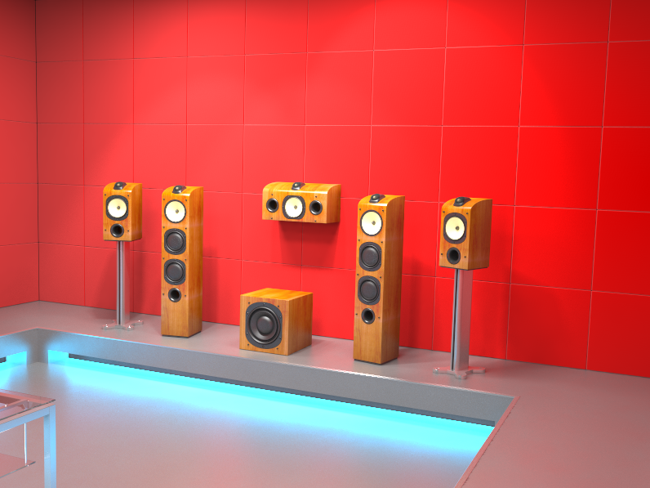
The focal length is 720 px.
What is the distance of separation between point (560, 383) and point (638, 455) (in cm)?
108

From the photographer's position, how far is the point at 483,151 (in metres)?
4.62

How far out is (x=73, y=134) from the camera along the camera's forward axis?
602 centimetres

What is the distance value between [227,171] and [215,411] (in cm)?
191

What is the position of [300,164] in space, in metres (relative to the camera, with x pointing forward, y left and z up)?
(5.17, 0.17, 0.56)

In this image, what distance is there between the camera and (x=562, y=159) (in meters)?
4.41

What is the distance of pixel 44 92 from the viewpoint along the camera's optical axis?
241 inches

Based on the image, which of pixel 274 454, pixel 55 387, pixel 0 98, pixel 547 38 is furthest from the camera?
pixel 0 98

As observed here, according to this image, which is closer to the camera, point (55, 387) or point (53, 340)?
point (55, 387)

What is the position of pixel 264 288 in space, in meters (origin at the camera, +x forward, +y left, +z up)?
(5.01, 0.42, -0.31)

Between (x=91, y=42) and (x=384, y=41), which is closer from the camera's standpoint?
(x=384, y=41)

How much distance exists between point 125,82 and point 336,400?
3042mm

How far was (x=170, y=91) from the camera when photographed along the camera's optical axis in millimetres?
5592

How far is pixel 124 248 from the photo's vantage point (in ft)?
17.3

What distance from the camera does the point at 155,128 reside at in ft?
18.6

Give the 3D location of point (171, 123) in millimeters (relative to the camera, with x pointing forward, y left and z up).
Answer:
(5613, 1176, 925)

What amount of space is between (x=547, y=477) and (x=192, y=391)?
254cm

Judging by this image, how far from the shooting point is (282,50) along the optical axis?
5.17 meters

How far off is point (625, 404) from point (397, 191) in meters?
1.98

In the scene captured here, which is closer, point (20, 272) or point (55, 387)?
point (55, 387)

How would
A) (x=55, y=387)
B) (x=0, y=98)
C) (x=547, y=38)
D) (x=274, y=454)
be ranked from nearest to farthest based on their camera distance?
(x=274, y=454), (x=547, y=38), (x=55, y=387), (x=0, y=98)

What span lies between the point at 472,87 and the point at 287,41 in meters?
1.39

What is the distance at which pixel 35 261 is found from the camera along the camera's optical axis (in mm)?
6263
